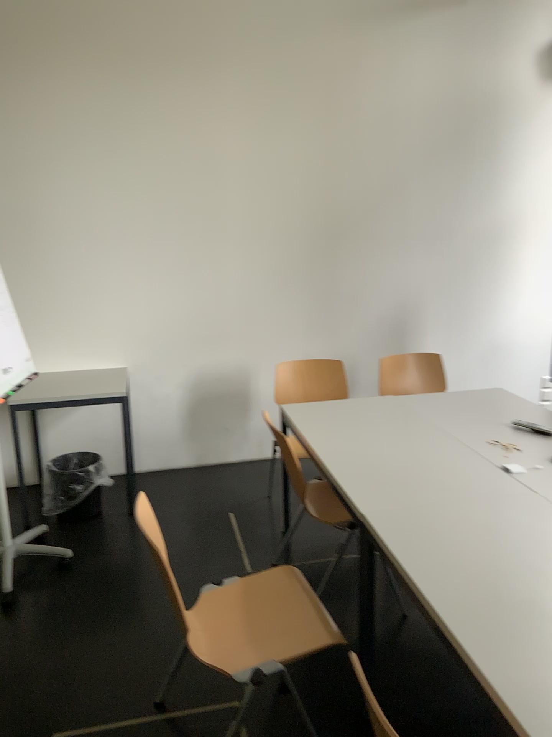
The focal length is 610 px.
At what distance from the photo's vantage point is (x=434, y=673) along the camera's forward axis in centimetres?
219

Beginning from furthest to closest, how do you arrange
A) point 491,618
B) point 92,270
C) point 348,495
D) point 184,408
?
point 184,408 → point 92,270 → point 348,495 → point 491,618

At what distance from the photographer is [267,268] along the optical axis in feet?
13.1

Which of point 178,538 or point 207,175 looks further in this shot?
point 207,175

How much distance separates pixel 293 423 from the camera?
2.73 meters

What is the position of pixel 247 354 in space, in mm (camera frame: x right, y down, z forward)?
(-184, -42, 4090)

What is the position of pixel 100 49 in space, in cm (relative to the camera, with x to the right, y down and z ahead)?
(-99, -178, 350)

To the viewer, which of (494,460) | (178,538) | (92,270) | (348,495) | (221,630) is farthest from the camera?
(92,270)

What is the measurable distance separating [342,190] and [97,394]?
79.2 inches

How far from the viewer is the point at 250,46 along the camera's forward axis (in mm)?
3689

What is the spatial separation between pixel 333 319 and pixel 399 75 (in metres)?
1.62

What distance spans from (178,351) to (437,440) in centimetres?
200

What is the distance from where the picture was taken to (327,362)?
363cm

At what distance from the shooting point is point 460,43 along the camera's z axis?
13.1 feet

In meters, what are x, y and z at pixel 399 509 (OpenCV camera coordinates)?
(0.38, 0.46, 1.88)

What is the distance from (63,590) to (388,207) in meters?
2.98

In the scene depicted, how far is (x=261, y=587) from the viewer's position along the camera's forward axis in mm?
2018

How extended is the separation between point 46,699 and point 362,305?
293 centimetres

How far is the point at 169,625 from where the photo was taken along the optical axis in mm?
2520

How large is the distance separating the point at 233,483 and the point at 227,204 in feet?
5.80

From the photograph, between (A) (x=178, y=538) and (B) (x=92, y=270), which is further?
(B) (x=92, y=270)

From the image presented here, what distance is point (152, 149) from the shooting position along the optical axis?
368 cm

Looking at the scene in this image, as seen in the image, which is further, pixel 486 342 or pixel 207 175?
pixel 486 342
